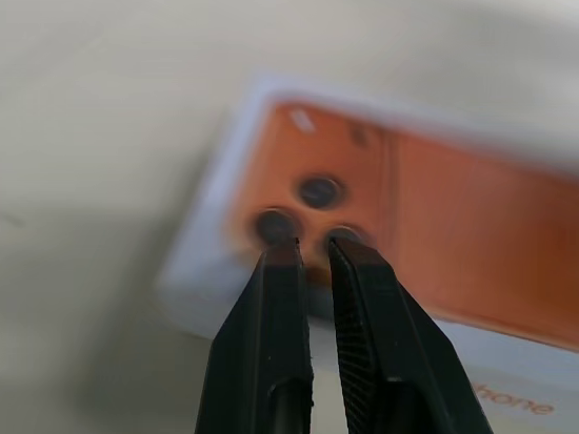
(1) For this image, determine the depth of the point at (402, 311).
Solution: 6.8 cm
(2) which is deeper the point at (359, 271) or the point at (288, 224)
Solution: the point at (288, 224)
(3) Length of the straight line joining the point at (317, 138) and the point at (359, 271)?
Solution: 5.9 cm
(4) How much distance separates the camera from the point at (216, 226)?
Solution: 10.1 cm
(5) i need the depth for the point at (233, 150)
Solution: 12.0 cm
